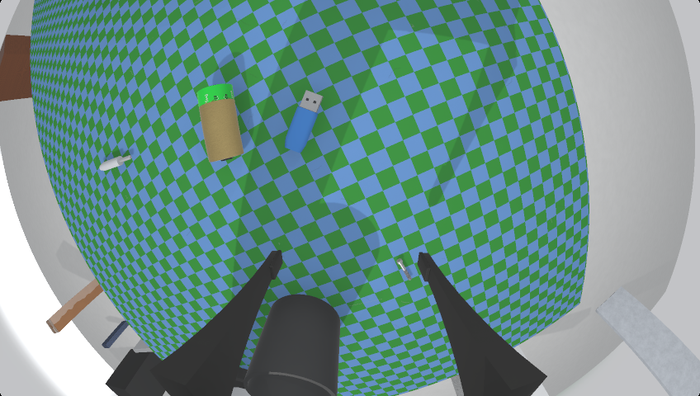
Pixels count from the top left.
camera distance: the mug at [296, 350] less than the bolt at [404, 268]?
yep
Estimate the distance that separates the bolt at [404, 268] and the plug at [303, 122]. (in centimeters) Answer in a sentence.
It's about 13.5 cm.
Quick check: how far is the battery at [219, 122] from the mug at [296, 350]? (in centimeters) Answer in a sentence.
I'd say 16.0 cm.
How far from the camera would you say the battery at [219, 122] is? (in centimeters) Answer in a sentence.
It's about 14.0 cm away.
